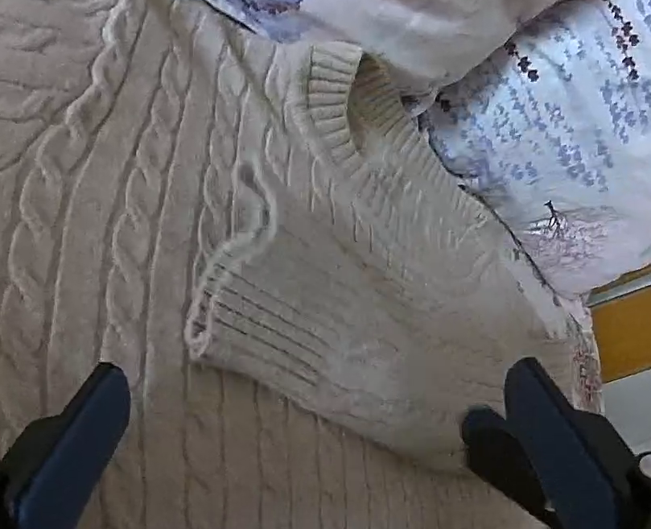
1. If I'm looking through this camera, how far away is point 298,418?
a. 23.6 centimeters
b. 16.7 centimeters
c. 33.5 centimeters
b.
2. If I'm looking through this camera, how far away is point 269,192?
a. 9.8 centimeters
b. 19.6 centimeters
b.
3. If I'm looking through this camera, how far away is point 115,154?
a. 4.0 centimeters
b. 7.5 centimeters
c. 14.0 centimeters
c.
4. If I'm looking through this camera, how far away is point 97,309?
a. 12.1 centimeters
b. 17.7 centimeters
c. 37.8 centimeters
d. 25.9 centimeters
a.
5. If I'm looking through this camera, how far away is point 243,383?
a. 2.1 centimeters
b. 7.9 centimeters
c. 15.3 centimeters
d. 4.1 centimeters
c.
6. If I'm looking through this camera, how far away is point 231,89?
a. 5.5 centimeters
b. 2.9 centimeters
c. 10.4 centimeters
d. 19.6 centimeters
d.
